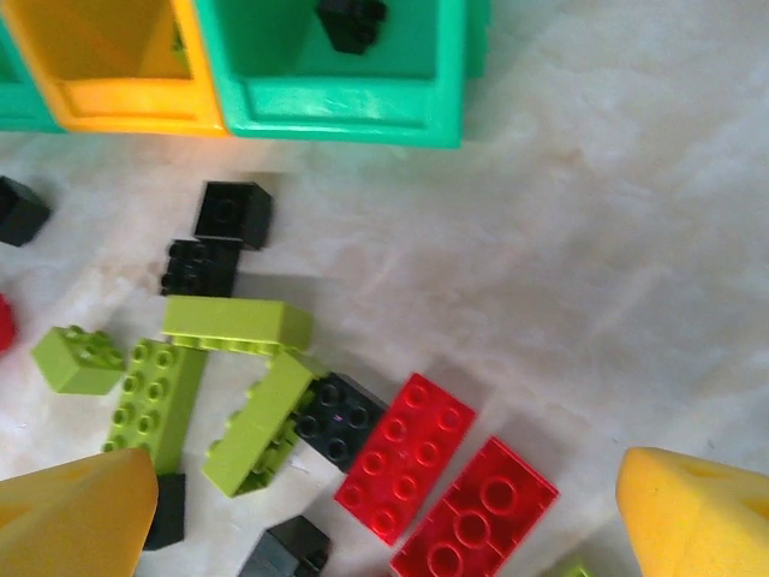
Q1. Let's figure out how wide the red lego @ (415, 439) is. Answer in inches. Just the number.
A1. 1.3

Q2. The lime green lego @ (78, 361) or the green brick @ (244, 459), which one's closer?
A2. green brick

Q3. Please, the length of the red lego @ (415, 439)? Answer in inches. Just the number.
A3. 2.4

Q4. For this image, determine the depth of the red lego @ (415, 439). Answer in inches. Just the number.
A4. 7.6

